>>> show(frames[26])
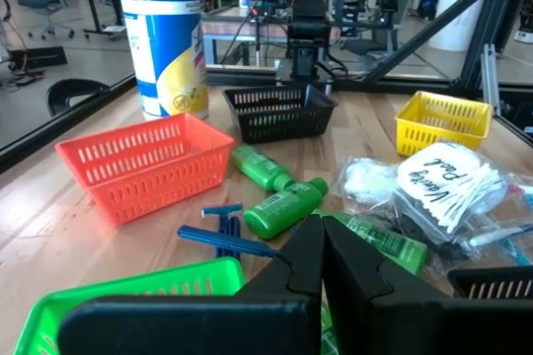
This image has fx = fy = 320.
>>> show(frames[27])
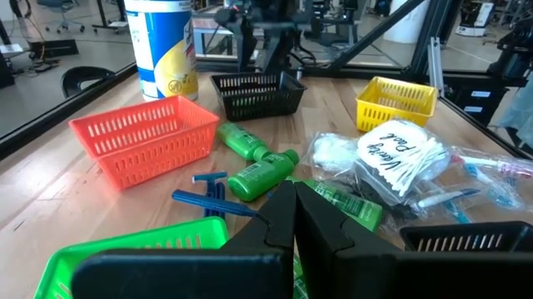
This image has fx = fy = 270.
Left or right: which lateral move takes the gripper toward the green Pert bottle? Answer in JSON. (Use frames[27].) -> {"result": "right"}
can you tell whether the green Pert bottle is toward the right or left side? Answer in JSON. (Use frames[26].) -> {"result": "right"}
